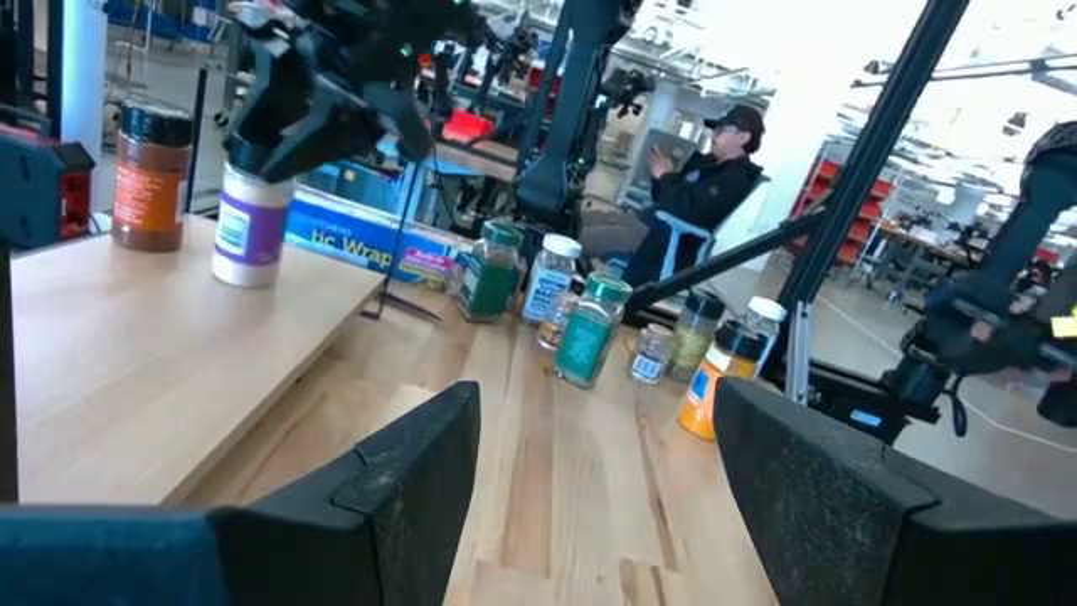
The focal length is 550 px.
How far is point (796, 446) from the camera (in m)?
0.076
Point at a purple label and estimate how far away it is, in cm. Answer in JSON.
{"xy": [248, 224], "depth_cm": 39.8}
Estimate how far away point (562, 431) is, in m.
0.461
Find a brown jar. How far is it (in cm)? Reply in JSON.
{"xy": [155, 127], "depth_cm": 38.1}
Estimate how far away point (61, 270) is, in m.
0.351
